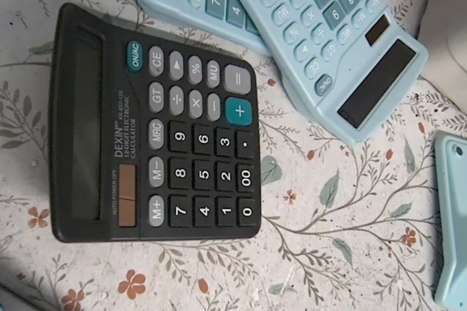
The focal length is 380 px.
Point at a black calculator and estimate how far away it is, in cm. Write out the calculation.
Location: (155, 108)
Opposite edges: (155, 36), (155, 239)
Size in pixels = 239 − 36 = 203 px
True size ≈ 11.7 cm
Distance from the camera = focal length × true size ÷ size in pixels = 380 × 11.7 ÷ 203 = 21.9 cm
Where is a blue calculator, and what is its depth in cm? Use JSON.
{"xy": [348, 58], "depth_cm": 29.0}
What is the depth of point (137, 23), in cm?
26.1
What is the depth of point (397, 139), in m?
0.337
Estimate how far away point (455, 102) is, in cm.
36.1
